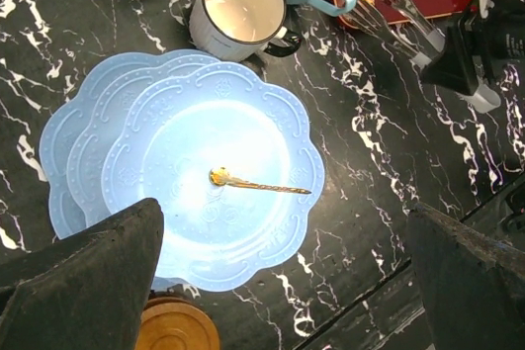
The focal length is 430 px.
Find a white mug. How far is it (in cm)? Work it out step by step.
Position in the image: (237, 15)
Endpoints: (191, 14), (284, 6)
Apparent size = √((284 − 191)² + (14 − 6)²) = 93 px
Physical size ≈ 9.8 cm
Depth = focal length × physical size / apparent size = 430 × 9.8 / 93 = 45.3 cm
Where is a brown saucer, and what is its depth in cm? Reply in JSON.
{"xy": [176, 348], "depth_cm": 45.3}
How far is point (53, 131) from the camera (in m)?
0.423
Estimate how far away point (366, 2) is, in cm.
55.2
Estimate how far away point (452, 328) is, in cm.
10.8
